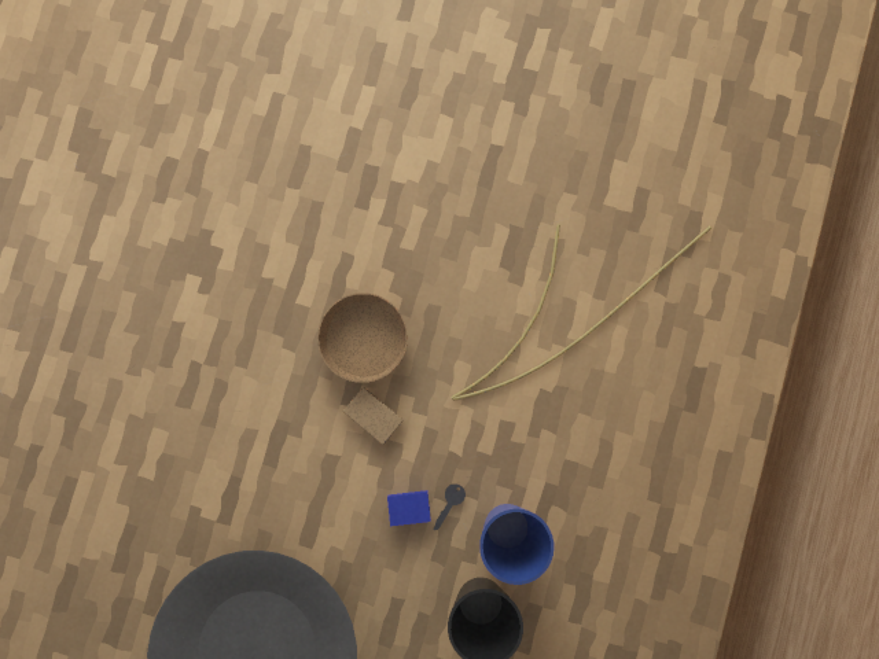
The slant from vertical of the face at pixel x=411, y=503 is 90 degrees.
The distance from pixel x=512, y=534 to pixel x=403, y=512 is 12 cm.
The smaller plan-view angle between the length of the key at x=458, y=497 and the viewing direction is 41 degrees.
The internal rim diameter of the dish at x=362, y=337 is 9 cm.
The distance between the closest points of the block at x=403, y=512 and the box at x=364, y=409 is 5 cm.
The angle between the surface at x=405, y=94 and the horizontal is 0 degrees.
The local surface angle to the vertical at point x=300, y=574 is 65 degrees.
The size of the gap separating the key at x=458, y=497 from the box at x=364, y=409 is 8 cm.
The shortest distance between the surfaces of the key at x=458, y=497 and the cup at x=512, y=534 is 3 cm.
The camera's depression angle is 85 degrees.
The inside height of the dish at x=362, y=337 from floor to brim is 2 cm.
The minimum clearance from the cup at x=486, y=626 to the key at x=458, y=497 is 6 cm.
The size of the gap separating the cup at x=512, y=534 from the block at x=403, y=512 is 5 cm.
